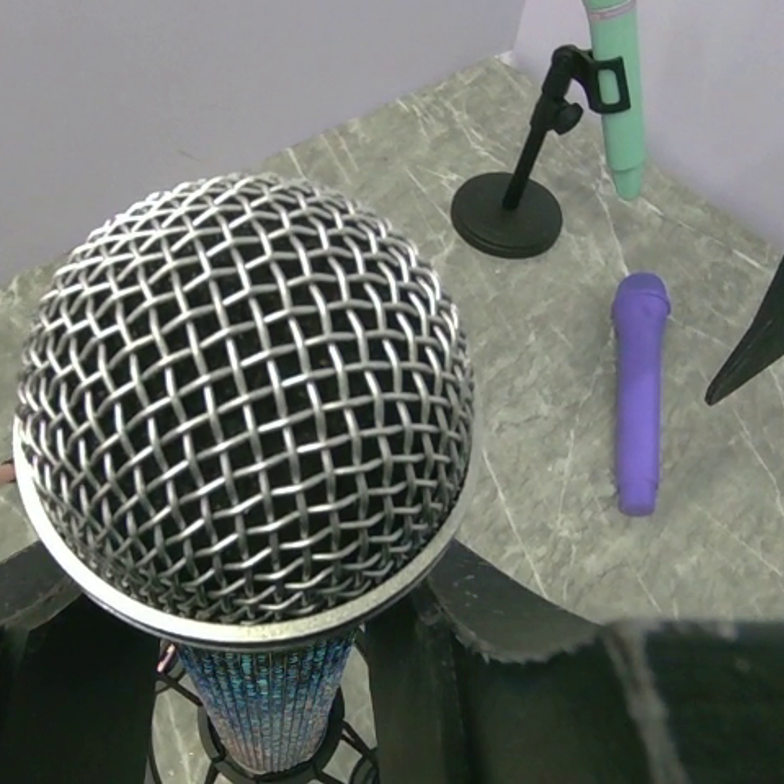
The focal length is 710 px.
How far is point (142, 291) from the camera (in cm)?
7.5
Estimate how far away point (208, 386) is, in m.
0.072
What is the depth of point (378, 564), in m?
0.081
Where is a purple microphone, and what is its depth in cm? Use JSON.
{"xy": [642, 298], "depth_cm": 63.0}
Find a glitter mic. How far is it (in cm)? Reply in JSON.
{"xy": [244, 417], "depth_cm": 7.2}
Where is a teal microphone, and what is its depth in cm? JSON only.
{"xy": [618, 33], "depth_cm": 54.5}
